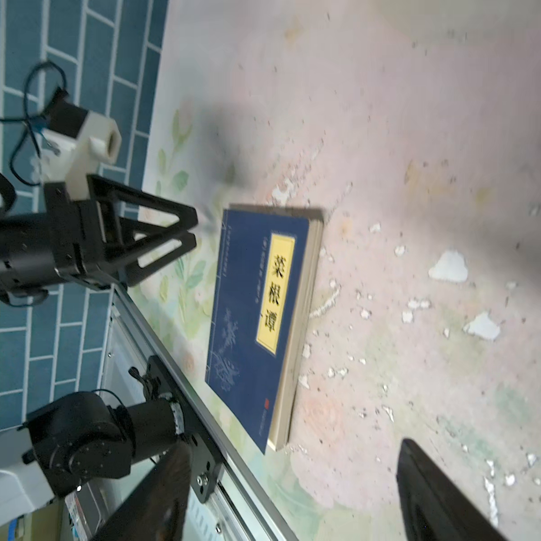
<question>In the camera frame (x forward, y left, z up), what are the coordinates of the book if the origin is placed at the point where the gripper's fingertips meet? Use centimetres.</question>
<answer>17.3, 1.5, 8.7</answer>
